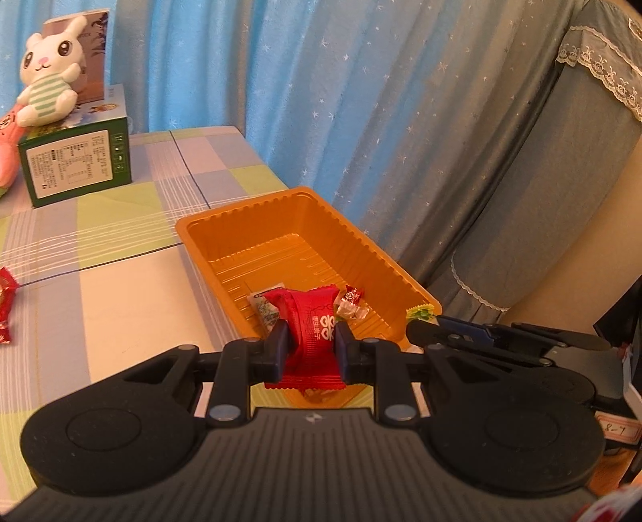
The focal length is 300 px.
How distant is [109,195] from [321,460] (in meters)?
0.527

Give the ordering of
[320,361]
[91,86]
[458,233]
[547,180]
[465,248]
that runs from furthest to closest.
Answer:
1. [458,233]
2. [465,248]
3. [547,180]
4. [91,86]
5. [320,361]

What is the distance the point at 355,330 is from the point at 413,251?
116.0 centimetres

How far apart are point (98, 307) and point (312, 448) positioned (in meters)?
0.351

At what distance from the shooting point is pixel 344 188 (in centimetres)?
108.6

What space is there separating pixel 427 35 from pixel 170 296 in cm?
90.8

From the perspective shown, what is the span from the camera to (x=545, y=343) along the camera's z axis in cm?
14.7

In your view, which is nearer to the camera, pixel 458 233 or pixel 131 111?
pixel 131 111

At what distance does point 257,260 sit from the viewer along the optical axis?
16.06 inches

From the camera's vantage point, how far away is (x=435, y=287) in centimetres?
129.3

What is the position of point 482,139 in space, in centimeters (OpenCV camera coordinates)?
(66.7, -45.0, 98.0)

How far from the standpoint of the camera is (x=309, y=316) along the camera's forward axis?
15.2 cm

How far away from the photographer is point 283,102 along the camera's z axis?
784 millimetres

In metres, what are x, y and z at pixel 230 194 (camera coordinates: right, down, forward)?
(-0.141, -0.102, 0.498)

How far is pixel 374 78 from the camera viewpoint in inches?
30.11

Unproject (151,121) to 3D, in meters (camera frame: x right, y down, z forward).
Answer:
(-0.431, -0.354, 0.663)

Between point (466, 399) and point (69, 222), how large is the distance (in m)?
0.518

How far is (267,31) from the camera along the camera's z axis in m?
0.593

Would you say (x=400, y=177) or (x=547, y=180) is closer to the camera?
(x=547, y=180)

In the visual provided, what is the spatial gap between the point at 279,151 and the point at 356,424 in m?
0.922

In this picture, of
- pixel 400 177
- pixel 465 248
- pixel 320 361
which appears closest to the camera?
pixel 320 361

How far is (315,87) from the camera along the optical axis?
28.90 inches

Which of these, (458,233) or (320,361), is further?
(458,233)
